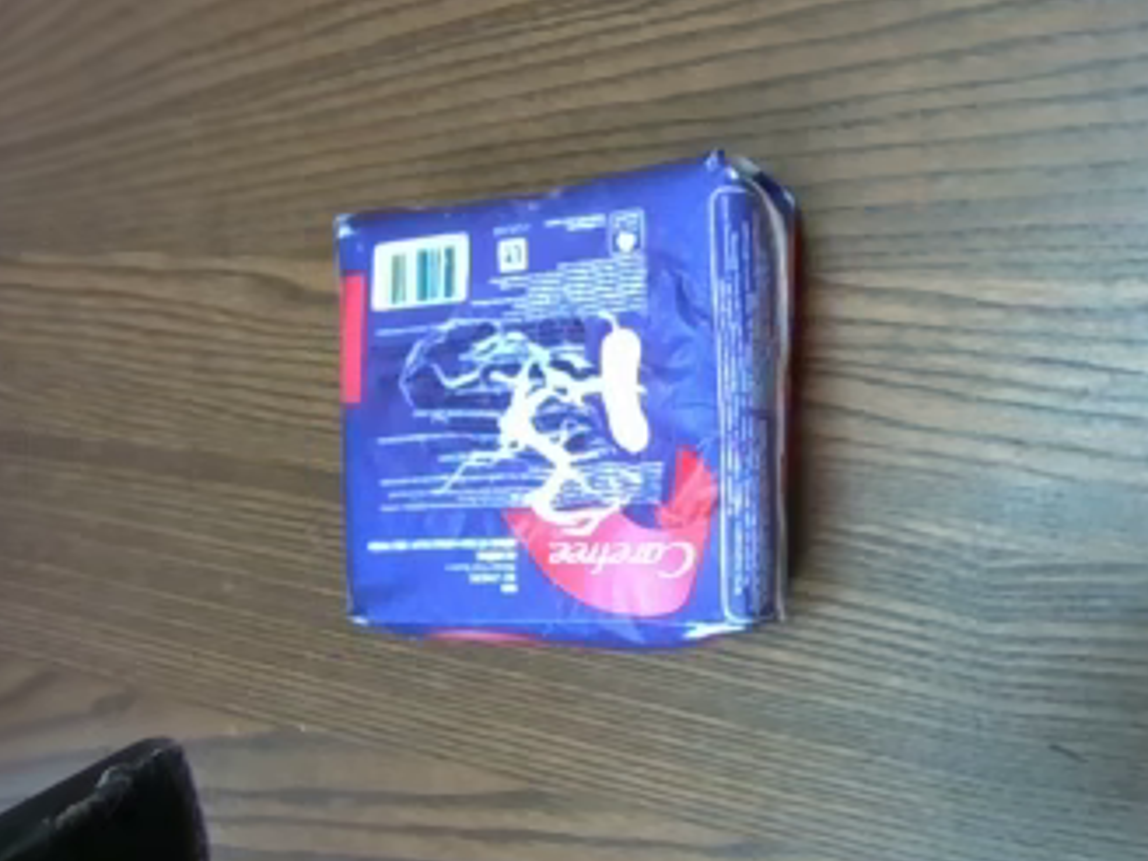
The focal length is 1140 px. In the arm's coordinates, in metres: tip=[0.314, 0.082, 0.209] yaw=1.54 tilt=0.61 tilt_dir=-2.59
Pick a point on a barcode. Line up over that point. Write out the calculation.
Barcode: at (421, 271)
Spot straight below the gripper: (1046, 577)
Error right in the picture: about -0.161 m
Error up in the picture: about 0.082 m
Picture right, in the arm's axes = (cos(yaw), sin(yaw)) = (cos(1.54), sin(1.54)) = (0.031, 1.000)
Picture up, in the arm's axes = (-sin(yaw), cos(yaw)) = (-1.000, 0.031)
Move = error right * picture right + error up * picture up = -0.161 * (0.031, 1.000) + 0.082 * (-1.000, 0.031) = (-0.087, -0.158) m
Goal = tip + move = (0.314, 0.082) + (-0.087, -0.158) = (0.227, -0.076) m
Distance to move = sqrt((-0.087)^2 + (-0.158)^2) = 0.180 m
Lined up to begin with (within 0.02 m)? 0.180 >= 0.02, so no
